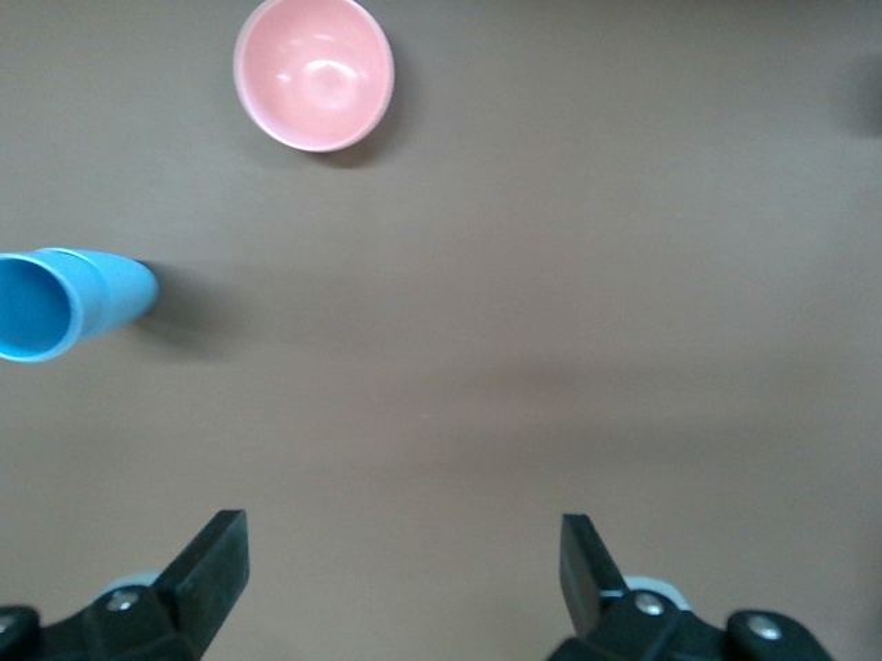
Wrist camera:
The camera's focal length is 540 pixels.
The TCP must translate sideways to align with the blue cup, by 26.0 centimeters to the left.
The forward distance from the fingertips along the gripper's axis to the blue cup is 23.5 centimeters.
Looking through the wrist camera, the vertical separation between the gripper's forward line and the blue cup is 4.7 centimeters up.
